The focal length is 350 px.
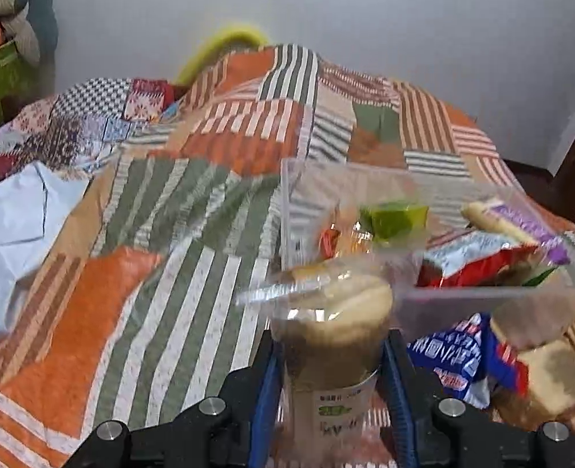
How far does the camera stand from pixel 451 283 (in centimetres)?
20.7

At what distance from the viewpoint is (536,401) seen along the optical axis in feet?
0.52

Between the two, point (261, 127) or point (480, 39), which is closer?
point (261, 127)

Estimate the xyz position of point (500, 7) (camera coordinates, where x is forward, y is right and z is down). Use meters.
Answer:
(1.241, 1.006, -1.159)

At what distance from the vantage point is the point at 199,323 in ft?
0.82

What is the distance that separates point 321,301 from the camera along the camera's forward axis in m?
0.10

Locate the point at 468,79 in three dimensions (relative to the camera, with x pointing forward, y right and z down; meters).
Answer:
(1.539, 0.921, -0.831)

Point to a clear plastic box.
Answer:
(294, 202)

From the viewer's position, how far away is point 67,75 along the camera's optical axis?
1305mm

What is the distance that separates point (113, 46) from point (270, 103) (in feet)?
3.95

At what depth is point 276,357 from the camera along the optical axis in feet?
0.34

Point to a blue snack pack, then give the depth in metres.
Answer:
(454, 357), 0.171 metres

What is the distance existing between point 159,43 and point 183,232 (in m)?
1.39

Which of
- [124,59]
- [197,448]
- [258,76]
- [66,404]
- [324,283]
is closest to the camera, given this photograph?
[197,448]

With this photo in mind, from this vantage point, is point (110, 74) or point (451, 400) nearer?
point (451, 400)

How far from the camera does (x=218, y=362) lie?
0.730 feet

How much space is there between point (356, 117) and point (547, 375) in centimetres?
56.4

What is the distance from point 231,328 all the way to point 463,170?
1.763ft

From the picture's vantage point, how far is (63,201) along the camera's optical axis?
53.7 centimetres

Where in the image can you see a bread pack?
[551,374]

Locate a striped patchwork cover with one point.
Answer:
[151, 236]
